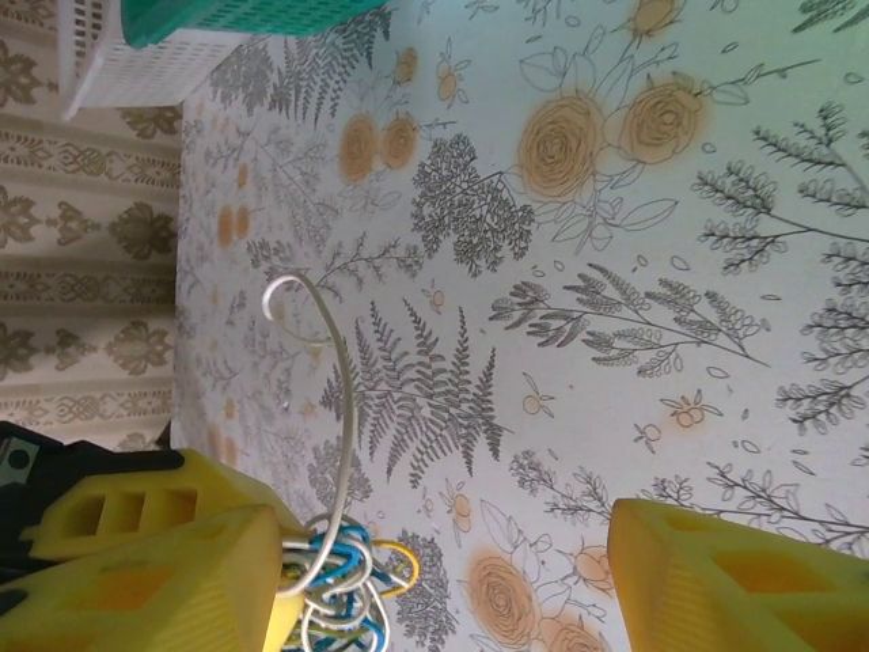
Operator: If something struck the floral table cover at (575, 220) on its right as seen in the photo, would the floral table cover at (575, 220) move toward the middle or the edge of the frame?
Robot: the middle
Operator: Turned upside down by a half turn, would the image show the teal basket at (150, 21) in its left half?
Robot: no
